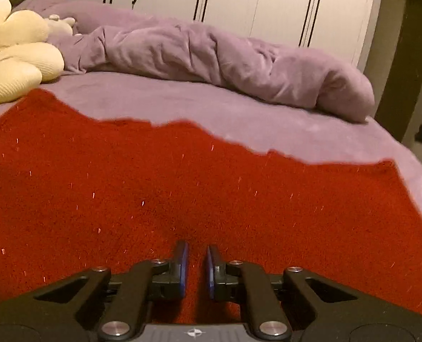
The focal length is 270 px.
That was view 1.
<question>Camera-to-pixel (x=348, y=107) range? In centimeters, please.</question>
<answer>70.0</answer>
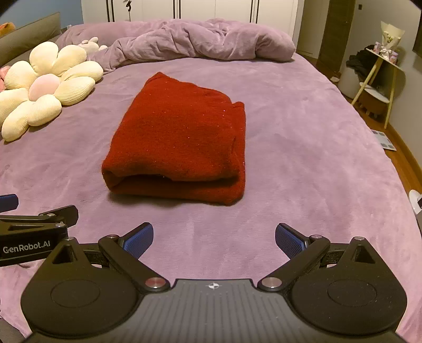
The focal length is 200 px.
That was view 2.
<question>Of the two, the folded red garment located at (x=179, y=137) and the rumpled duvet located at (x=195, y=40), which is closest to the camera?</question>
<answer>folded red garment</answer>
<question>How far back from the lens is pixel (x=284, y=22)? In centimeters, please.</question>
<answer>146.8</answer>
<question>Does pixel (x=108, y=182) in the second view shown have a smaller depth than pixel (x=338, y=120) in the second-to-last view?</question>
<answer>Yes</answer>
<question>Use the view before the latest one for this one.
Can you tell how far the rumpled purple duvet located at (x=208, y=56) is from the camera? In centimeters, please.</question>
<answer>71.1</answer>
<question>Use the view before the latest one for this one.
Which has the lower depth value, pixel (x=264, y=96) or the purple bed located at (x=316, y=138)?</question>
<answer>purple bed located at (x=316, y=138)</answer>
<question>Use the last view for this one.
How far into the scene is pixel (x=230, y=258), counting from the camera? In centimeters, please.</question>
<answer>23.7</answer>
